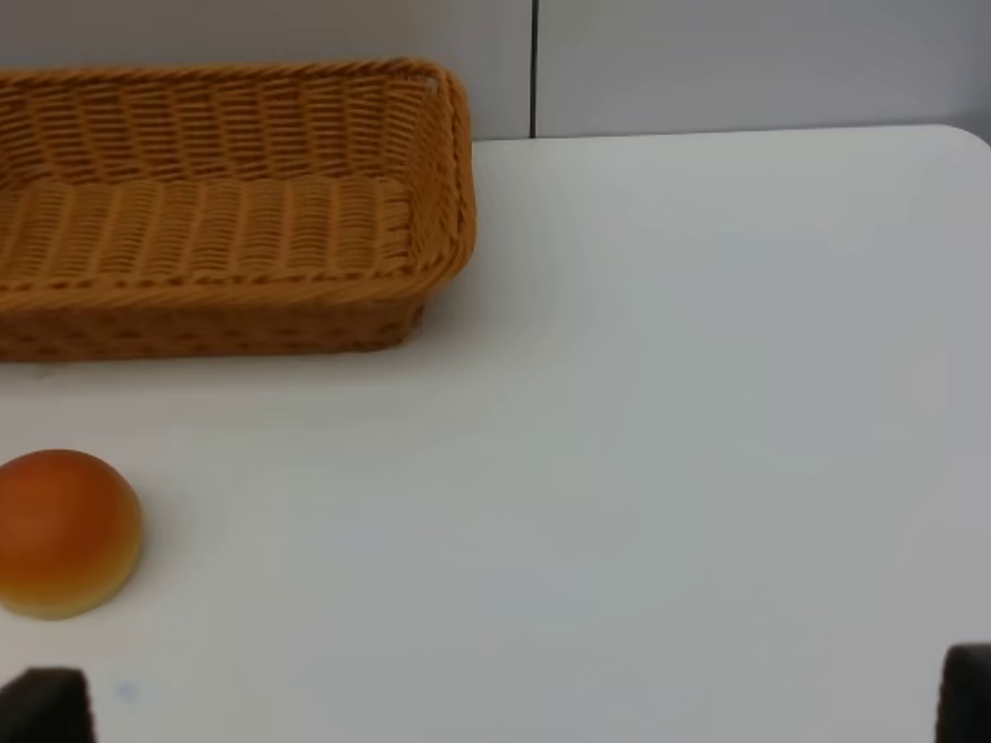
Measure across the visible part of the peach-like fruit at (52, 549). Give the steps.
Real span ≈ 6.6 cm
Endpoints: (52, 450), (52, 618)
Span in the image = 618 − 450 = 168 px
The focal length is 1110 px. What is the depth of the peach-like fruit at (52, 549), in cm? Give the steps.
Distance = focal length × real span ÷ span in the image = 1110 × 6.6 ÷ 168 = 43.6 cm
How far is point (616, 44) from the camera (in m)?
0.639
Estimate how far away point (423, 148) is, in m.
0.619
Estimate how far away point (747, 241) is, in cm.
61.2
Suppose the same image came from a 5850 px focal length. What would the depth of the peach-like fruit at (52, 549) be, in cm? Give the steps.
Distance = focal length × real span ÷ span in the image = 5850 × 6.6 ÷ 168 = 229.8 cm
